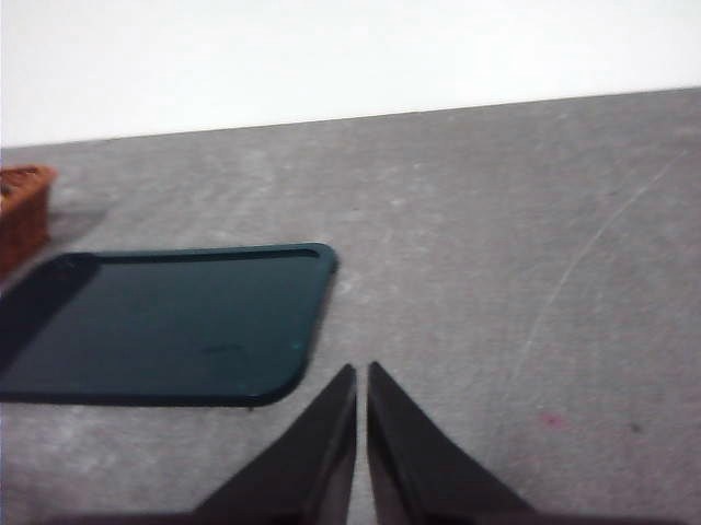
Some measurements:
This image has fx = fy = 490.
- How far should I advance the hand so its fingertips are level with the tray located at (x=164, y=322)?
- 208 mm.
- How far should I advance the hand so its fingertips are level with the basket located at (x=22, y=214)?
- 319 mm.
- Is the tray located at the right of the gripper, in this picture? Yes or no?
- No.
- The gripper must shift which way to line up with the basket, left or right?
- Left.
